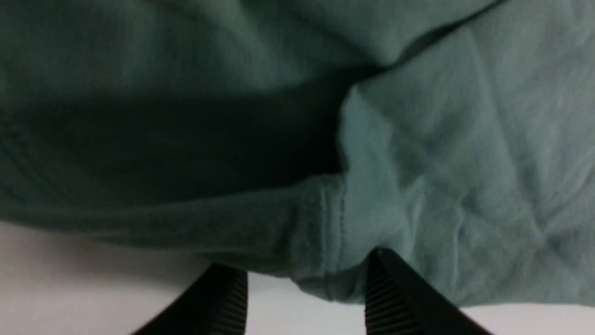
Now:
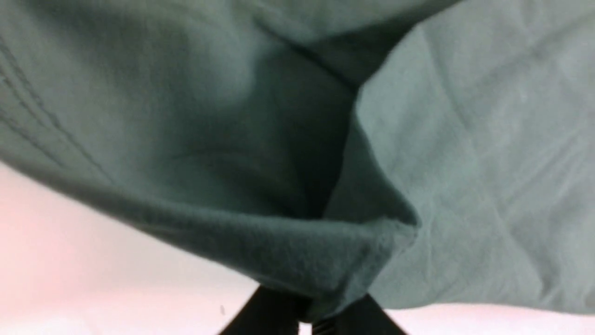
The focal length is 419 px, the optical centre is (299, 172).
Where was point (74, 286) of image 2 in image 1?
out of view
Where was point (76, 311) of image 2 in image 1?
out of view
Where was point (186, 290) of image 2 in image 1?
out of view
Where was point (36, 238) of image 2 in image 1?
out of view
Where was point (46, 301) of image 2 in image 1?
out of view
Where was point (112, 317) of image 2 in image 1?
out of view
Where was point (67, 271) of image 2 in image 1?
out of view
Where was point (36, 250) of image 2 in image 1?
out of view
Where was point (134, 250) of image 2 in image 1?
out of view
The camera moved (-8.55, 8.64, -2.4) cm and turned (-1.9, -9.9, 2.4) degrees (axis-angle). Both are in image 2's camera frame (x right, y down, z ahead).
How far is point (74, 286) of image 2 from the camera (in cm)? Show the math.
Match in image 1: out of view, so can't triangulate
Depth by eye ~ 14.8 cm
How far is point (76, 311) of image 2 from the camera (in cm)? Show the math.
Match in image 1: out of view, so can't triangulate
Depth by eye ~ 15.2 cm
